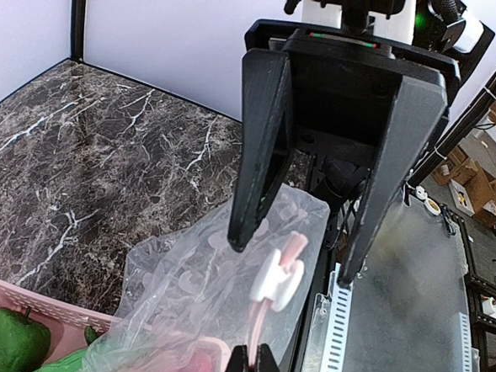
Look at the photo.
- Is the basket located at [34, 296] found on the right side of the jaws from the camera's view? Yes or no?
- No.
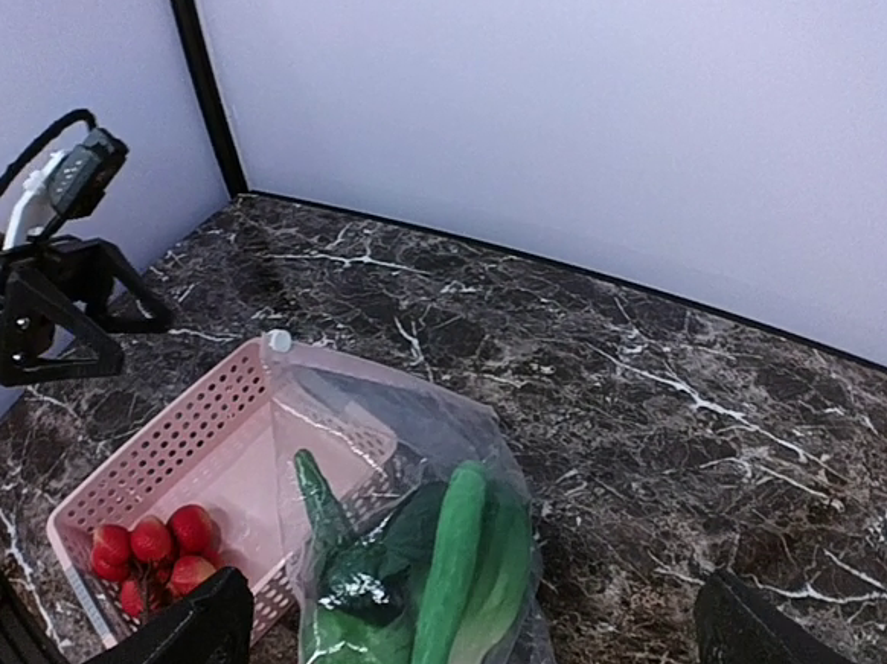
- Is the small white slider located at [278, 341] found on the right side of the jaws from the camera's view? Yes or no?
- No.
